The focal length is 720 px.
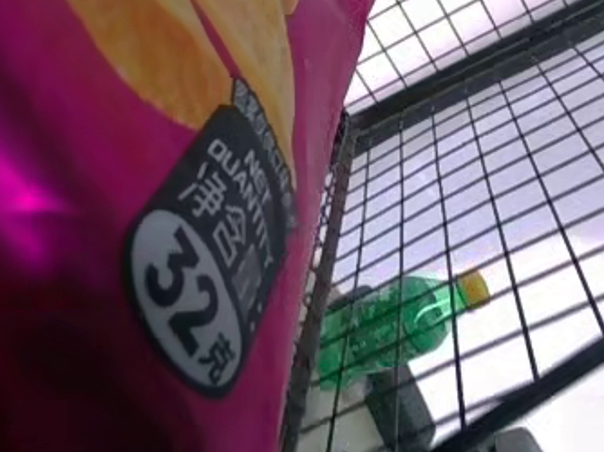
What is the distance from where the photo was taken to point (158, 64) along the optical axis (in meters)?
0.066

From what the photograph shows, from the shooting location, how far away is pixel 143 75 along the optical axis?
65 millimetres

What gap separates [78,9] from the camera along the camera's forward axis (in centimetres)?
6.0

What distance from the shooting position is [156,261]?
0.245ft

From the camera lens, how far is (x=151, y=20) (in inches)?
2.55

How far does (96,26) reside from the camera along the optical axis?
0.200 ft
